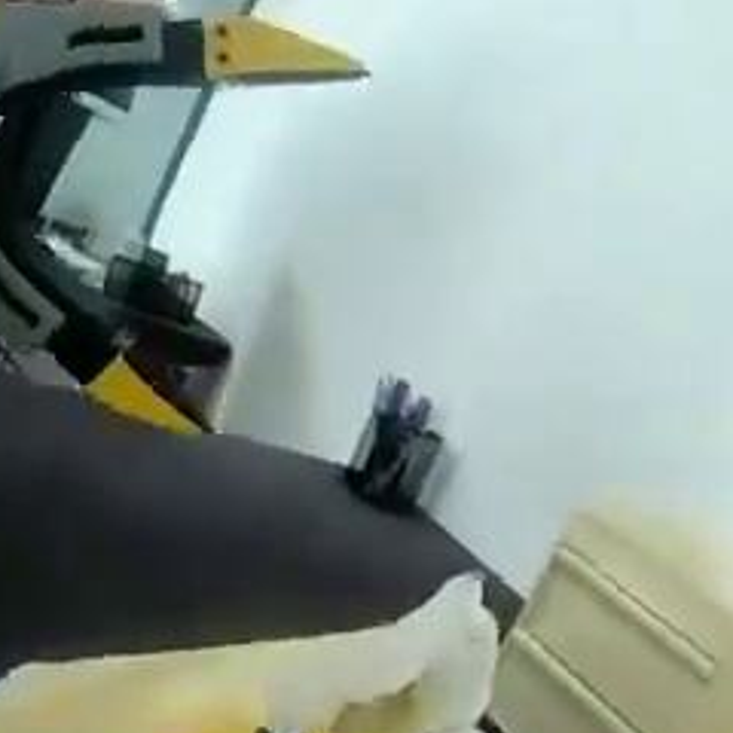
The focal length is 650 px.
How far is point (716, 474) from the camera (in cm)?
47.5
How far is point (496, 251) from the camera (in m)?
0.79
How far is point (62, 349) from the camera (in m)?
0.23
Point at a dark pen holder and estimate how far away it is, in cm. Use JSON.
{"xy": [392, 441], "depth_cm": 74.7}
